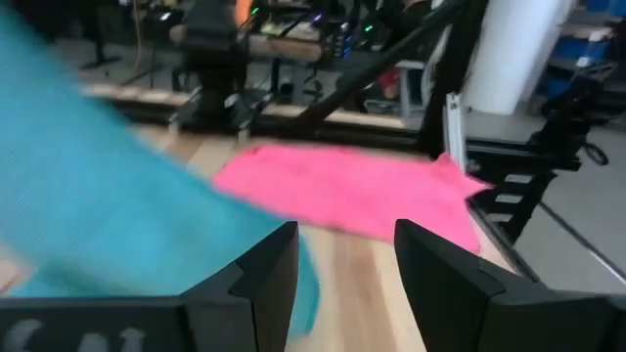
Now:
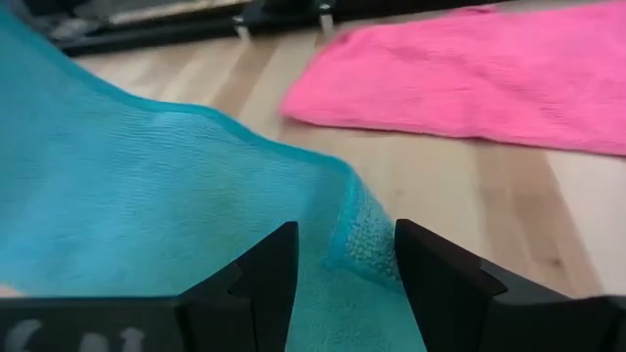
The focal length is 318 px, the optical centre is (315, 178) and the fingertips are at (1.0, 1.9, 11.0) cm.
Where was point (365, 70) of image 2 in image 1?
[268, 175]
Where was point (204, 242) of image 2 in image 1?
[178, 260]
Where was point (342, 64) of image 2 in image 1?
[253, 168]
